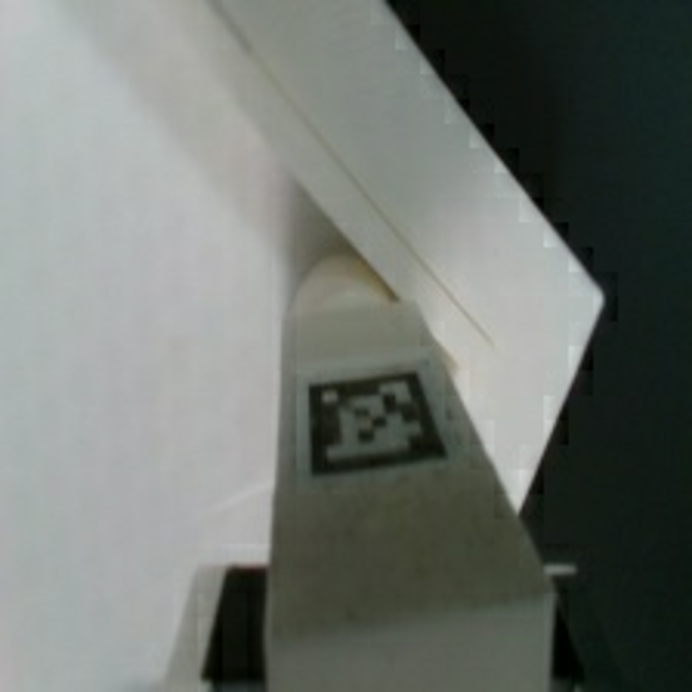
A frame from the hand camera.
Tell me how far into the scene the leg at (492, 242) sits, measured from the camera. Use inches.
4
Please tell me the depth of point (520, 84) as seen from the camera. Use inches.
5
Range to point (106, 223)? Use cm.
13
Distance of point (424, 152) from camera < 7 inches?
yes
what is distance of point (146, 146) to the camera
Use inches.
5
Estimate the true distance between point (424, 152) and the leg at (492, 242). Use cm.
2
